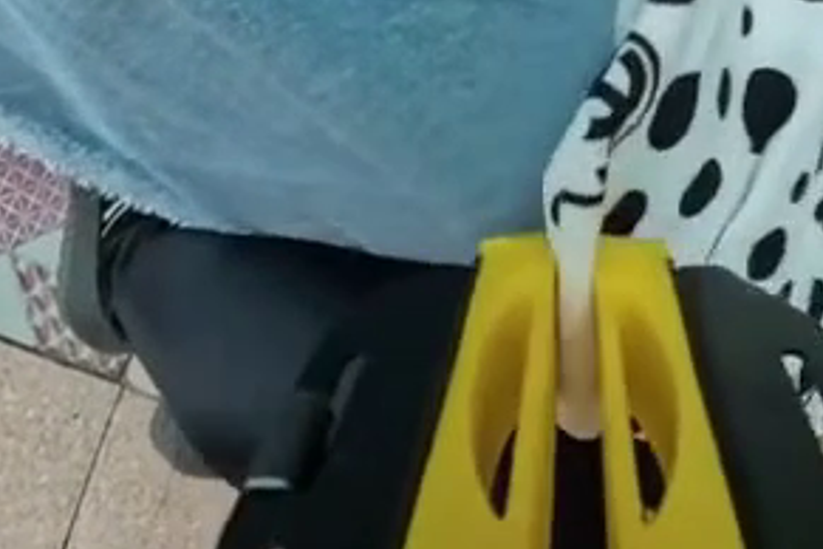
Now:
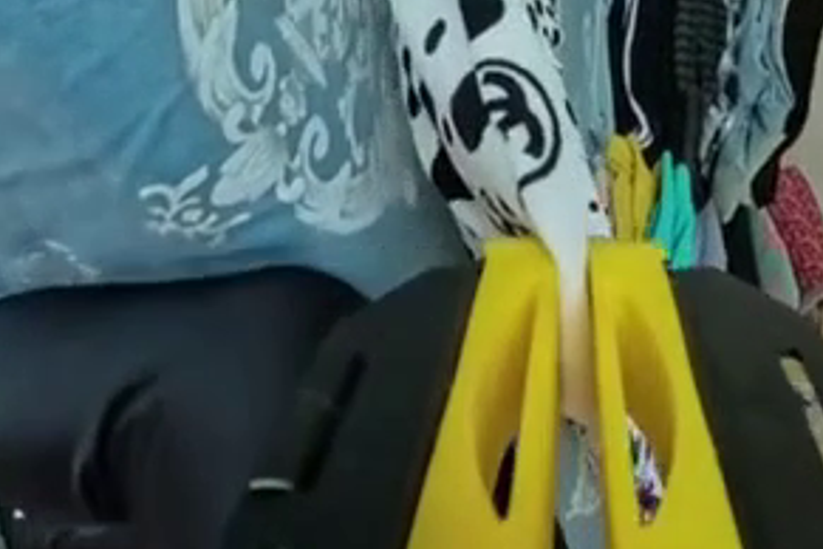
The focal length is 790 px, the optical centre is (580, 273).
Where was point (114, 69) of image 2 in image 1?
[506, 110]
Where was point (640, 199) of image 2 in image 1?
out of view
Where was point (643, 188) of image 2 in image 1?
out of view
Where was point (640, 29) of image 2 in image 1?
out of view
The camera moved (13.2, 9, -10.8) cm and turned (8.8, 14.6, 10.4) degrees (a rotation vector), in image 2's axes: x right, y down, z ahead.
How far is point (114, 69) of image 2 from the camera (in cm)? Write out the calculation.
Same point in image 1: (506, 110)
Lens distortion: too large to triangulate
Depth by eye ~ 31.8 cm
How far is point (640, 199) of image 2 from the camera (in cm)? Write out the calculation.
Same point in image 1: out of view, so can't triangulate
Depth by eye ~ 127.0 cm
